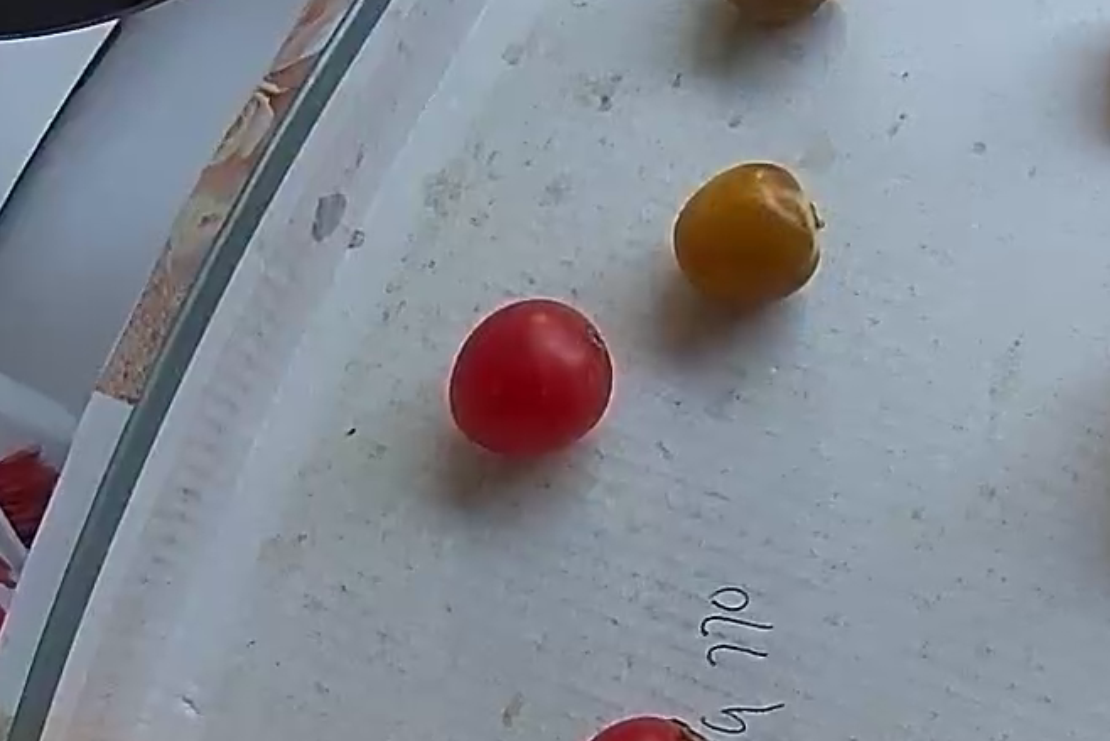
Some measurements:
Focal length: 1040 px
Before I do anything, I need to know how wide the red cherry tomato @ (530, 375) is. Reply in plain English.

Just about 23 millimeters.

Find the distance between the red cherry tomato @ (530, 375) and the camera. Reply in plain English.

It's about 145 millimeters away.

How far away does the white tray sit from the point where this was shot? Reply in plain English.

157 millimeters.

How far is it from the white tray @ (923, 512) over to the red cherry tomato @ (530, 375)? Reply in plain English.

Estimated: 63 millimeters.

